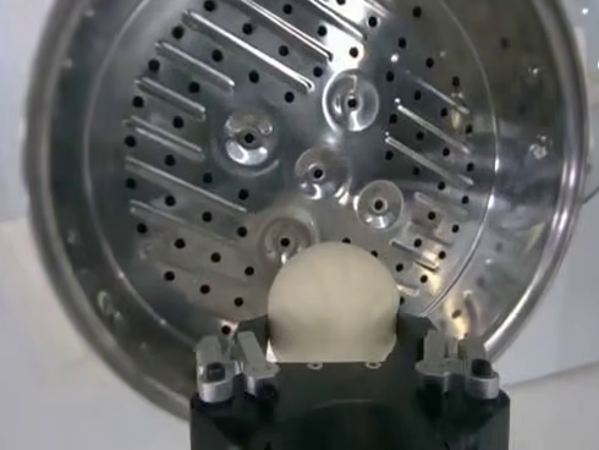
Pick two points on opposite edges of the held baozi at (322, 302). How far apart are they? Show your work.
Physical size ≈ 7.2 cm
Edges: (268, 302), (399, 303)
Apparent size = √((399 - 268)² + (303 - 302)²) = 131 px
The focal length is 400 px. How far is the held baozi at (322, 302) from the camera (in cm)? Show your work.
Depth = focal length · physical size / apparent size = 400 · 7.2 / 131 = 22.0 cm
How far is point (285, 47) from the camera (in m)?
0.250
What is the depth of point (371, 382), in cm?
15.4
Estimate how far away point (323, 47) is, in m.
0.257
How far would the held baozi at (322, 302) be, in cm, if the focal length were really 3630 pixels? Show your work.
Depth = focal length · physical size / apparent size = 3630 · 7.2 / 131 = 199.5 cm
